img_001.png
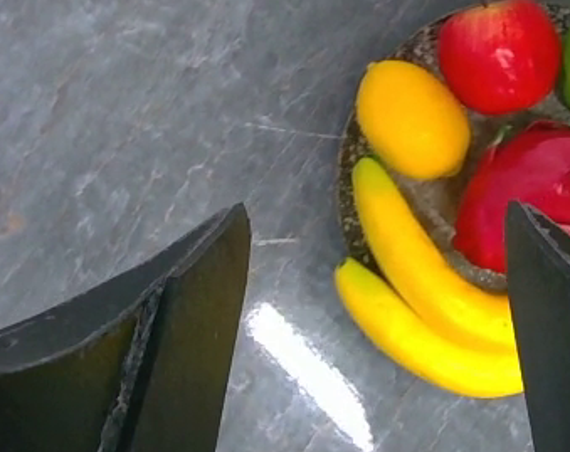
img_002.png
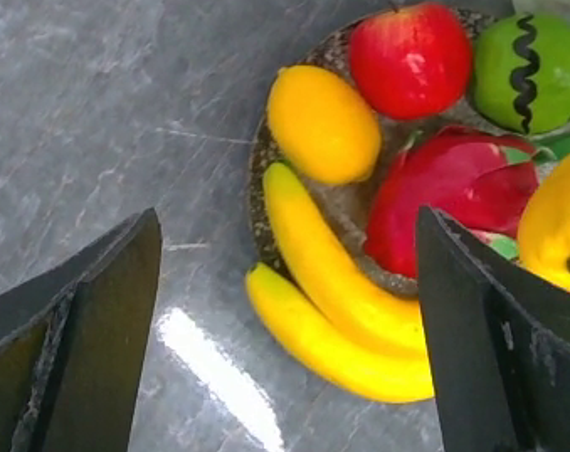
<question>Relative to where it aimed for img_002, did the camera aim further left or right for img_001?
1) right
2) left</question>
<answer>2)</answer>
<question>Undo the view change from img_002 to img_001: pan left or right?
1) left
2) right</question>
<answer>2)</answer>
